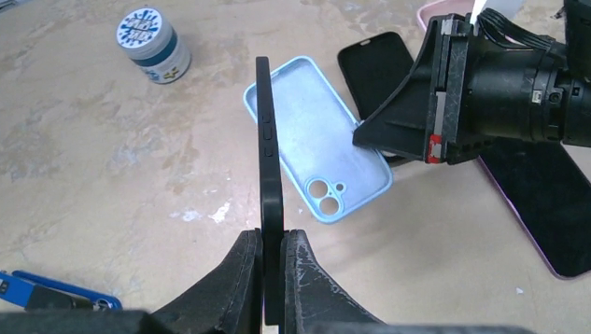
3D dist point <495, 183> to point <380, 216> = 11 cm.
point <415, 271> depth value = 37 cm.
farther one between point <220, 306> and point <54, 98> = Point <54, 98>.
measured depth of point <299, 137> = 36 cm.
